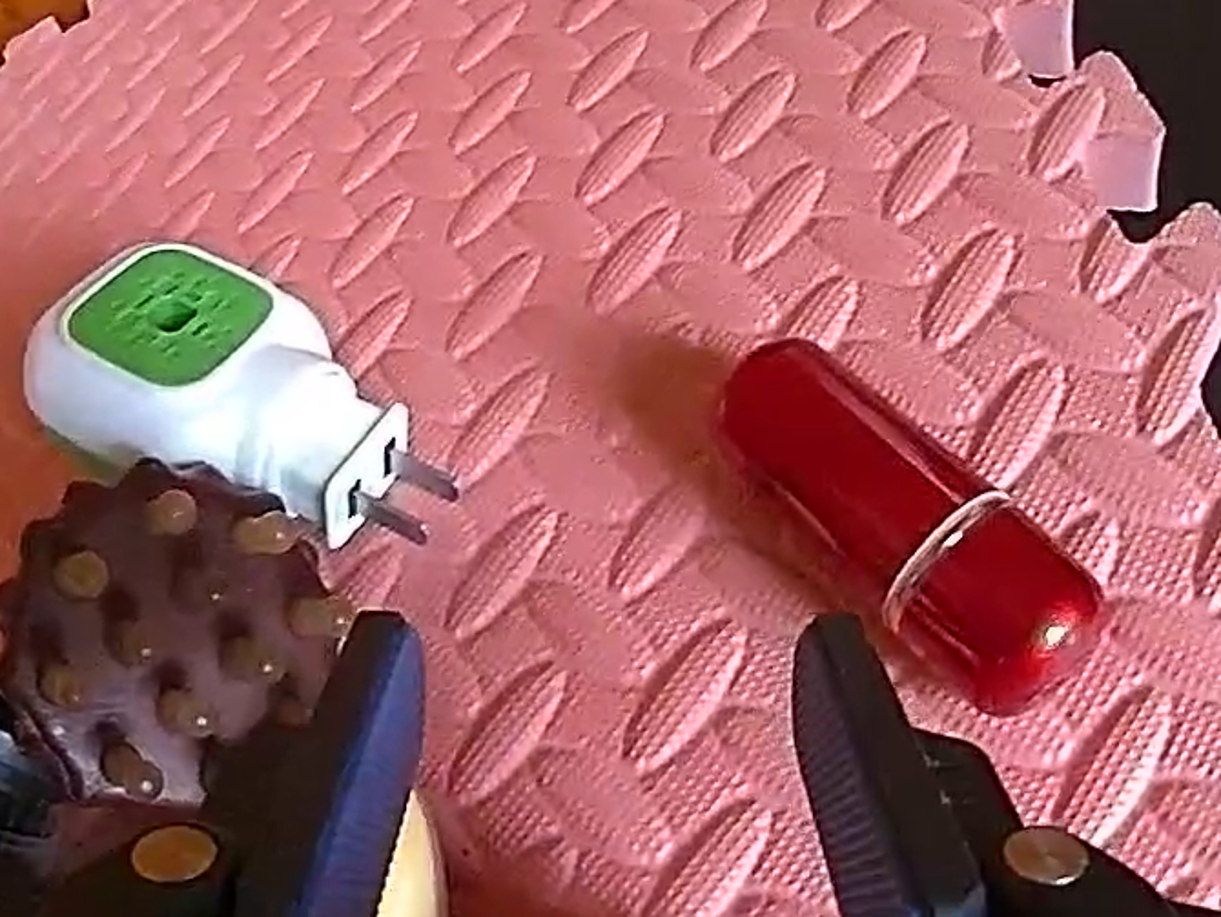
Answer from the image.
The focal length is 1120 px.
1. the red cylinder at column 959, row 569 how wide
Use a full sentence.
The width of the red cylinder at column 959, row 569 is 25 mm.
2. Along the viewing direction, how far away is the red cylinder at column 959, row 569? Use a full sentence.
The red cylinder at column 959, row 569 is at a depth of 148 mm.
